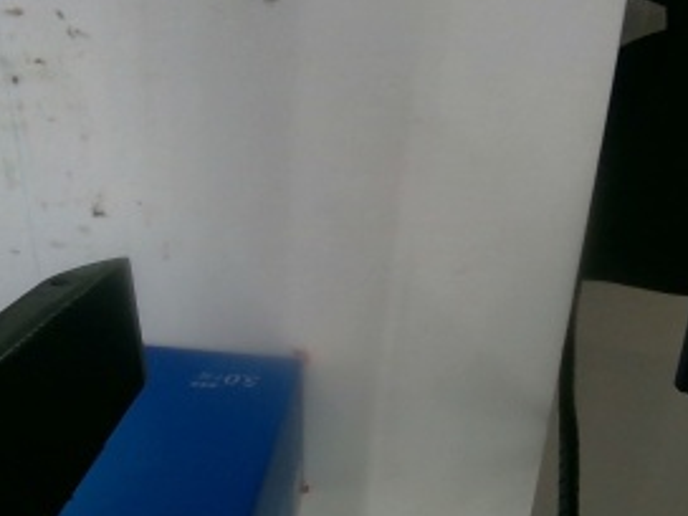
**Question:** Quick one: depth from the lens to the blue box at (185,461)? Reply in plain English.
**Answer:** The blue box at (185,461) sits about 23.2 cm away.

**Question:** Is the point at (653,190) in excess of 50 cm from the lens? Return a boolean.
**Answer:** False

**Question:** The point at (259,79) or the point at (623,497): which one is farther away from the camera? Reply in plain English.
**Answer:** The point at (623,497), by depth.

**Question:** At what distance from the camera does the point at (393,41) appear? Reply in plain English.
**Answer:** Depth: 25.9 cm.

